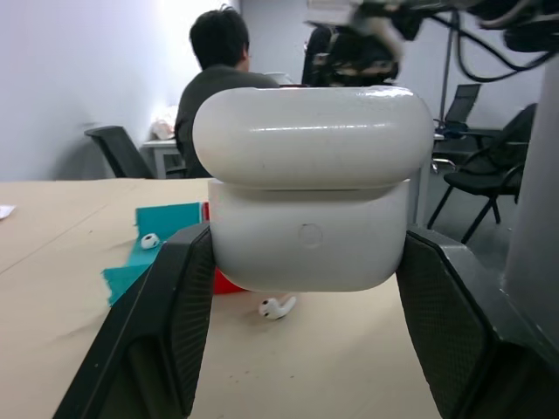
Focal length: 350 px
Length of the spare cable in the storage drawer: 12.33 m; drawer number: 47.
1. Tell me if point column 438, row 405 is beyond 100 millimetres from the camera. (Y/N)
N
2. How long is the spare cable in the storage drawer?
12.33 m
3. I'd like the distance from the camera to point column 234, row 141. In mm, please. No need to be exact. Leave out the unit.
73
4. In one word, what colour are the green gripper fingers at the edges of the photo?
Black
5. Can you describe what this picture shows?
A black gripper holds a white earbud case above a light tabletop with earbuds on it, while a person sits with their back turned in an office-like room.
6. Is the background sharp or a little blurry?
A little blurry
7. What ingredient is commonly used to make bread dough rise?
Yeast
